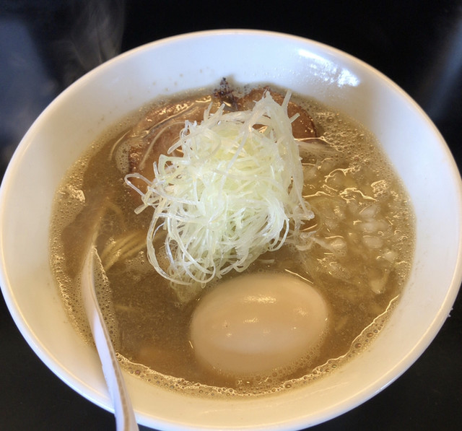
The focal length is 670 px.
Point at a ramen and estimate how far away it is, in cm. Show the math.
Pixel: (307, 258)
Opposite edges: (53, 253), (411, 250)
Size in pixels = √((411 − 53)² + (253 − 250)²) = 358 px
True size ≈ 15.1 cm
Depth = focal length × true size / size in pixels = 670 × 15.1 / 358 = 28.3 cm
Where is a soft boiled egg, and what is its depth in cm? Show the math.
Pixel: (258, 324)
Opposite edges: (190, 338), (326, 308)
Size in pixels = √((326 − 190)² + (338 − 308)²) = 139 px
True size ≈ 5.4 cm
Depth = focal length × true size / size in pixels = 670 × 5.4 / 139 = 26.0 cm
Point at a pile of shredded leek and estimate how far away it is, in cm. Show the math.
Pixel: (225, 193)
Opposite edges: (164, 276), (289, 94)
Size in pixels = √((289 − 164)² + (276 − 94)²) = 221 px
True size ≈ 8.8 cm
Depth = focal length × true size / size in pixels = 670 × 8.8 / 221 = 26.7 cm
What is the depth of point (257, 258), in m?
0.283
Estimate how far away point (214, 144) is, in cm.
26.5
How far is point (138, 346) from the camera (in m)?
0.264
